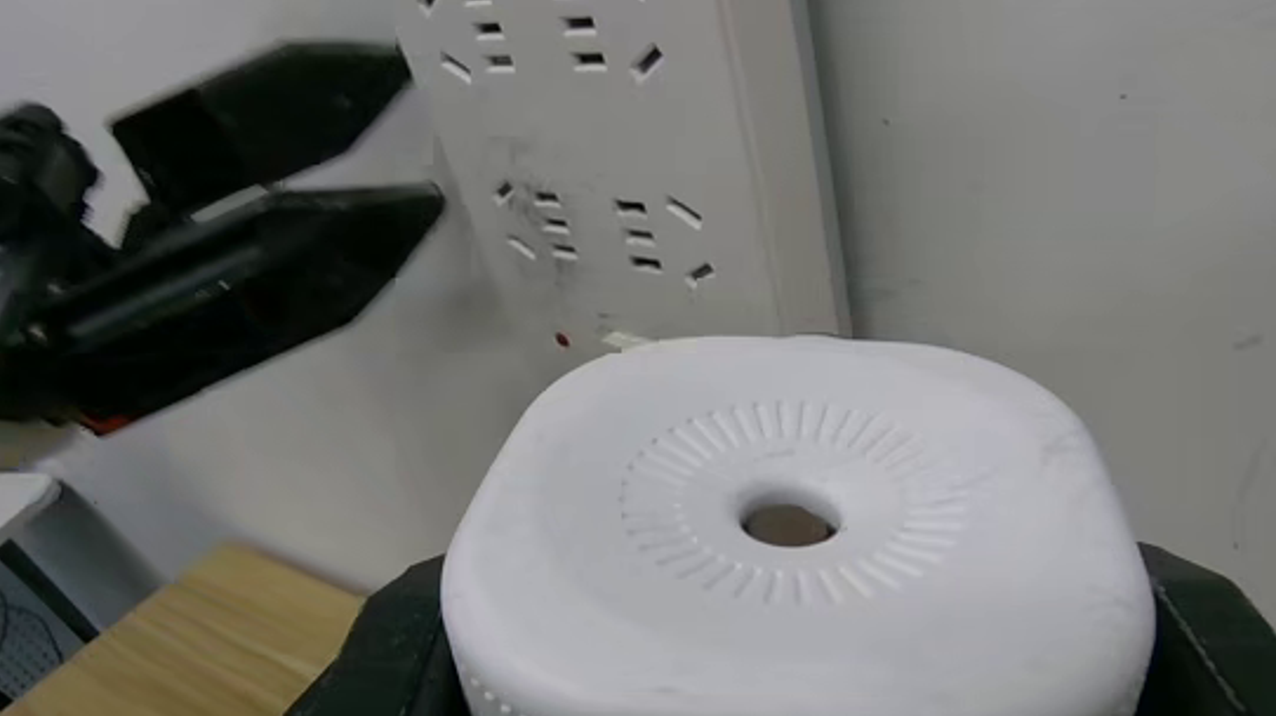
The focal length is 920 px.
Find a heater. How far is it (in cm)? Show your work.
Location: (792, 679)
Opposite edges: (462, 684), (1142, 684)
Size in the image = 1142 - 462 = 680 px
True size ≈ 4.9 cm
Depth = focal length · true size / size in the image = 920 · 4.9 / 680 = 6.6 cm
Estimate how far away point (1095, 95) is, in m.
0.15
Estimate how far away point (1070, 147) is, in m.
0.16
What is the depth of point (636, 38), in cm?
15.4
